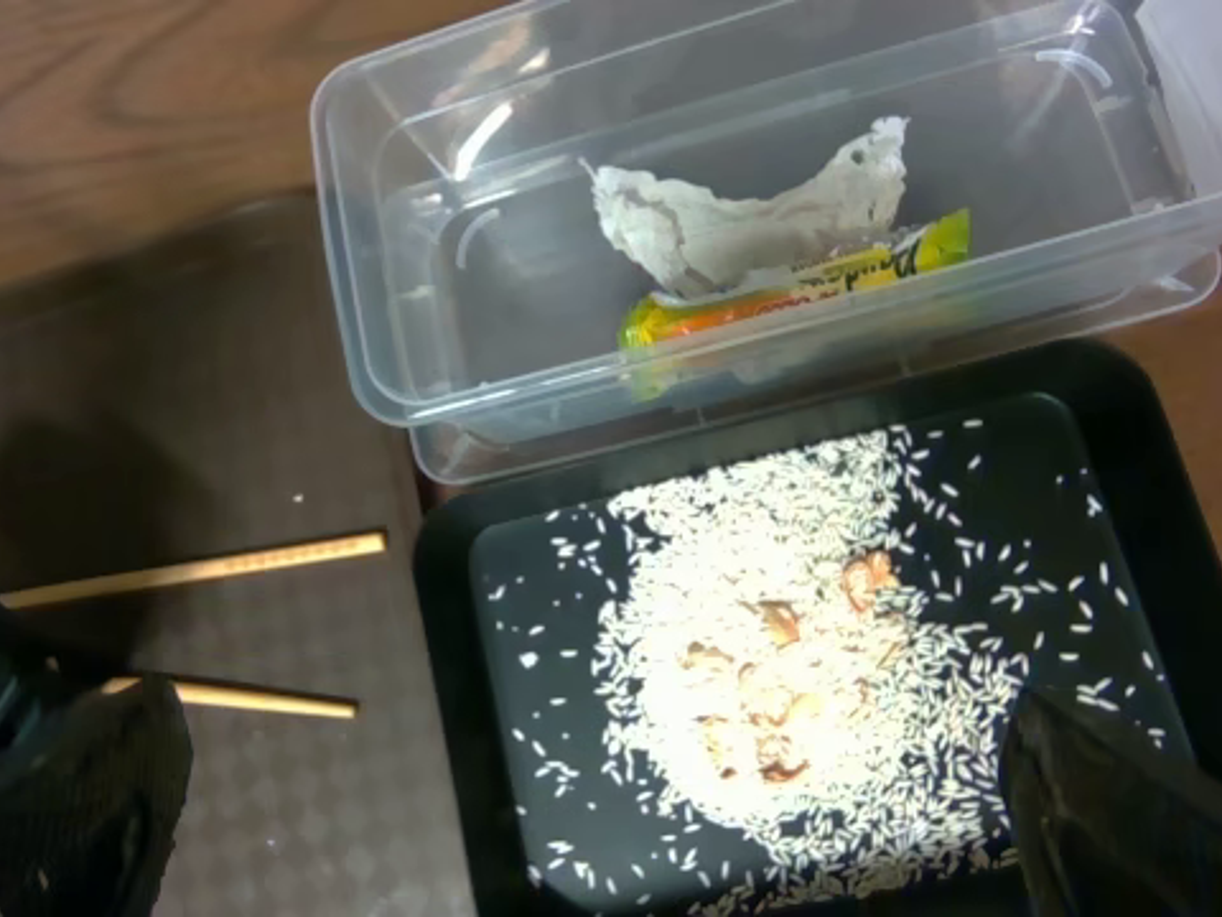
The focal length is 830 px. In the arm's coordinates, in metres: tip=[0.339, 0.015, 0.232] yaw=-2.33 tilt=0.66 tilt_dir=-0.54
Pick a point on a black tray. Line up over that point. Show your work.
Black tray: at (1075, 383)
Going straight down, the gripper lands at: (687, 668)
Error right in the picture ≈ 0.149 m
Error up in the picture ≈ 0.106 m
Picture right, in the arm's axes = (cos(yaw), sin(yaw)) = (cos(-2.33), sin(-2.33)) = (-0.688, -0.725)
Picture up, in the arm's axes = (-sin(yaw), cos(yaw)) = (0.725, -0.688)
Move = error right × picture right + error up × picture up = 0.149 × (-0.688, -0.725) + 0.106 × (0.725, -0.688) = (-0.026, -0.181) m
Goal = tip + move = (0.339, 0.015) + (-0.026, -0.181) = (0.313, -0.166) m
Length of the move = √((-0.026)² + (-0.181)²) = 0.183 m
Lined up to begin with (within 0.02 m)? 0.183 ≥ 0.02, so no
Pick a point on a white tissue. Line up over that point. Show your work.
White tissue: at (696, 238)
Going straight down, the gripper lands at: (687, 668)
Error right in the picture ≈ 0.009 m
Error up in the picture ≈ 0.168 m
Picture right, in the arm's axes = (cos(yaw), sin(yaw)) = (cos(-2.33), sin(-2.33)) = (-0.688, -0.725)
Picture up, in the arm's axes = (-sin(yaw), cos(yaw)) = (0.725, -0.688)
Move = error right × picture right + error up × picture up = 0.009 × (-0.688, -0.725) + 0.168 × (0.725, -0.688) = (0.116, -0.122) m
Goal = tip + move = (0.339, 0.015) + (0.116, -0.122) = (0.455, -0.107) m
Length of the move = √(0.116² + (-0.122)²) = 0.168 m
Lined up to begin with (within 0.02 m)? 0.168 ≥ 0.02, so no
